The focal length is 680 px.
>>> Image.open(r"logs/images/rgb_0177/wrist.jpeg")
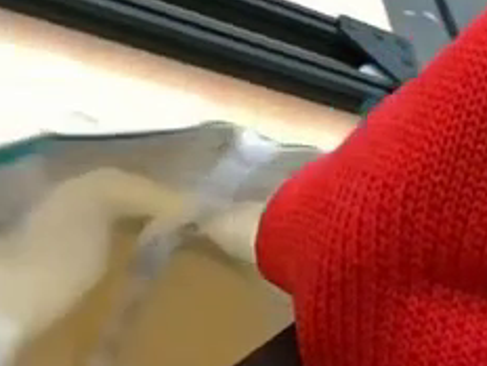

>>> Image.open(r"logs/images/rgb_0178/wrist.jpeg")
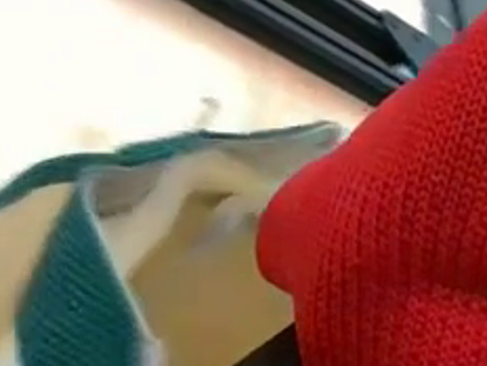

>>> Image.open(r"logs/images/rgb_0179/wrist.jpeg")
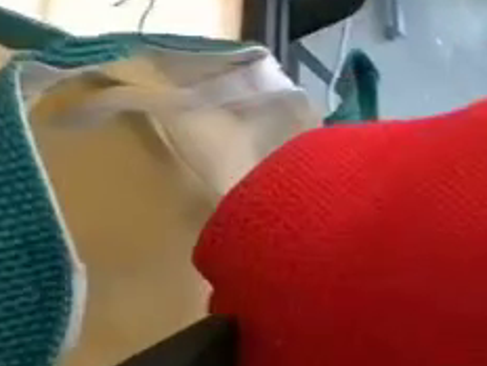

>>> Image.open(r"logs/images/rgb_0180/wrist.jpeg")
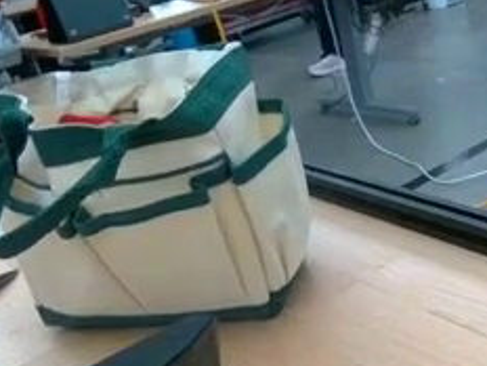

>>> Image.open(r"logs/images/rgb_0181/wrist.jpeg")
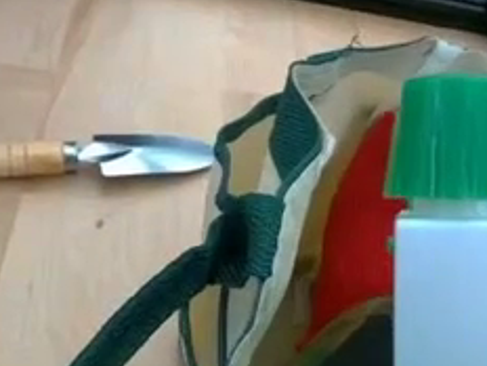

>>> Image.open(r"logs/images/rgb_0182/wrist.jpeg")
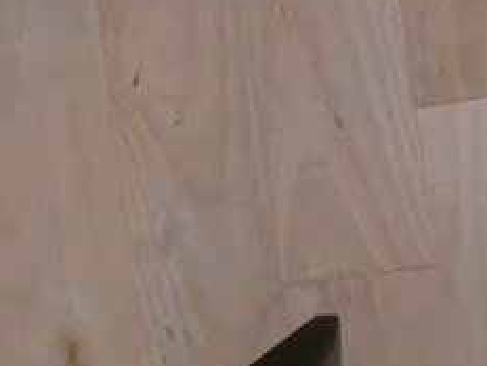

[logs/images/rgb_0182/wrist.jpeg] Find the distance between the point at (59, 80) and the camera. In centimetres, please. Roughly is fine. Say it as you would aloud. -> Twenty-three centimetres.
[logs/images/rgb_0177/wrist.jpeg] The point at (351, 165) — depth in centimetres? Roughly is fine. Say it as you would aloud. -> Eight centimetres.
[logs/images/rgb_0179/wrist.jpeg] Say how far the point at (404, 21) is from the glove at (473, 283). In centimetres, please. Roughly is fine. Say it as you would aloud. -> Three hundred fifteen centimetres.
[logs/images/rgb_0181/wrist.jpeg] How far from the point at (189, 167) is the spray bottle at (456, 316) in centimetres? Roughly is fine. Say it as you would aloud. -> Thirty centimetres.
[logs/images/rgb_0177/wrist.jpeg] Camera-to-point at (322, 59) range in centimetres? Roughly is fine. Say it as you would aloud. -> Forty-four centimetres.
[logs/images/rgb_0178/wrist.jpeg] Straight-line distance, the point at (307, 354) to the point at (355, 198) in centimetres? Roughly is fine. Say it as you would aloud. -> Two centimetres.
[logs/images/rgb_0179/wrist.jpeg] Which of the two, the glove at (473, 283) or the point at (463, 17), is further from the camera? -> The point at (463, 17).
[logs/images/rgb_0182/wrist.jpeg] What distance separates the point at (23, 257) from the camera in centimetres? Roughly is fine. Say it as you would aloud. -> Twenty-three centimetres.
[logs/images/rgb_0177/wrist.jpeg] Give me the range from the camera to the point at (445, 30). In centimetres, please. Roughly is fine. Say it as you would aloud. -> Two hundred sixty-two centimetres.
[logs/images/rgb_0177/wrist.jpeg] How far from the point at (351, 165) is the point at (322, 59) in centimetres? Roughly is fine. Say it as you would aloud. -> Thirty-seven centimetres.
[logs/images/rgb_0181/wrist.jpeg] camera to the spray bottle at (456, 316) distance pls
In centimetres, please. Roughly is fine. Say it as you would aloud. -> Eight centimetres.
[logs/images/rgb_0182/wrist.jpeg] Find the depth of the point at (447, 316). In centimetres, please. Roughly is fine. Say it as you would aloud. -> Nineteen centimetres.
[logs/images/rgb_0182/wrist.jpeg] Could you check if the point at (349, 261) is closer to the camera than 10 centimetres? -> No.
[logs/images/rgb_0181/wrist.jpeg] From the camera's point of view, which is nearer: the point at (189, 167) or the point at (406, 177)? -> The point at (406, 177).
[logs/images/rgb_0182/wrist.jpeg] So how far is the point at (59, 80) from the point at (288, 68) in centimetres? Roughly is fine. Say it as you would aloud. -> Seven centimetres.
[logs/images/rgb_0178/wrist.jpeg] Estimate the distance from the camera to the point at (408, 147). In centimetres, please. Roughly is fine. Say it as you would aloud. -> Eight centimetres.
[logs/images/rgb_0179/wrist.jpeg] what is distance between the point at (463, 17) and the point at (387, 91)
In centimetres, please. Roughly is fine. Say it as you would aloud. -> One hundred forty-three centimetres.
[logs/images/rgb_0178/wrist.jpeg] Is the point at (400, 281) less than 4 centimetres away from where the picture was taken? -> No.
